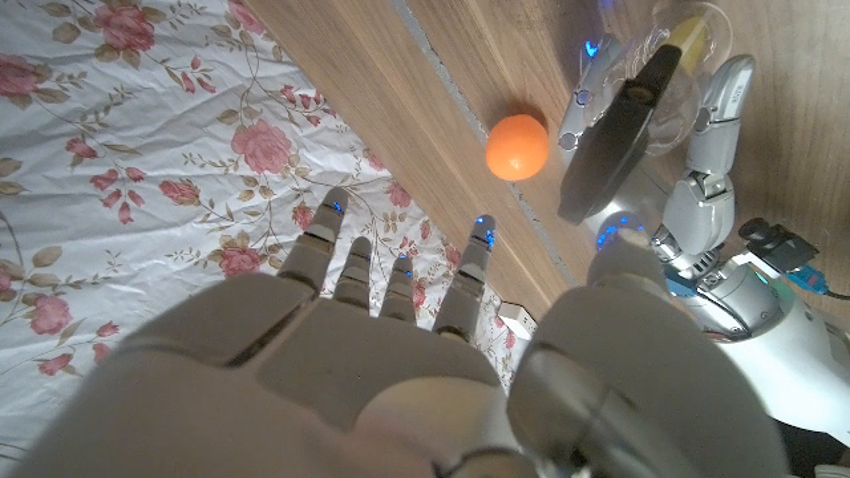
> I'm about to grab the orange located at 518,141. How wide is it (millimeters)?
The orange located at 518,141 is roughly 69 mm across.
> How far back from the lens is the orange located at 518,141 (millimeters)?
In this image, the depth of the orange located at 518,141 is roughly 340 mm.
